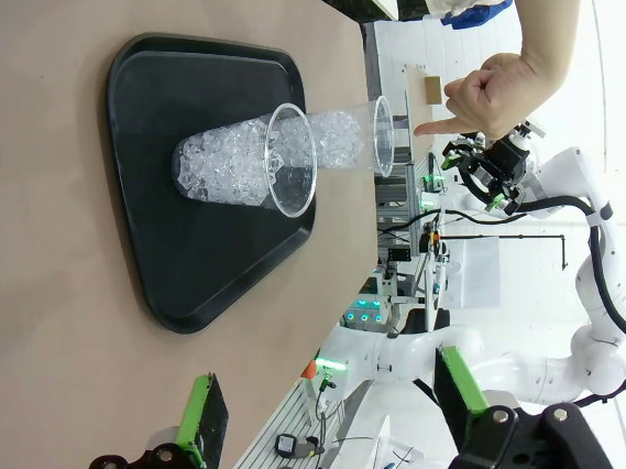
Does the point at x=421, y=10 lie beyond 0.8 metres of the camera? Yes.
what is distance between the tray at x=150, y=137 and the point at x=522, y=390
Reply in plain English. My estimate is 0.76 metres.
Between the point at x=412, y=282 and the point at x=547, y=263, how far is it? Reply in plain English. About 1.54 metres apart.
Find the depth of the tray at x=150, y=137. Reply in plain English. About 0.31 metres from the camera.
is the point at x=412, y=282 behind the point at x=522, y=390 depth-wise Yes.
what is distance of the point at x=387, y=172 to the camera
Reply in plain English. 0.45 metres, roughly.
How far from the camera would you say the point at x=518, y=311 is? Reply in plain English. Close to 3.67 metres.
